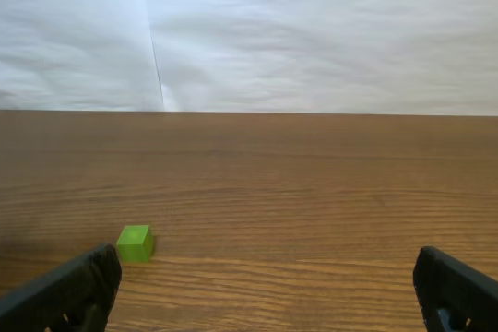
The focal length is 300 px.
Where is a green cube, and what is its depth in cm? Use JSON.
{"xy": [136, 243], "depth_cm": 29.3}
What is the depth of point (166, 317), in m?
0.257
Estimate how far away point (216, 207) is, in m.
0.377
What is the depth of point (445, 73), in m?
0.564
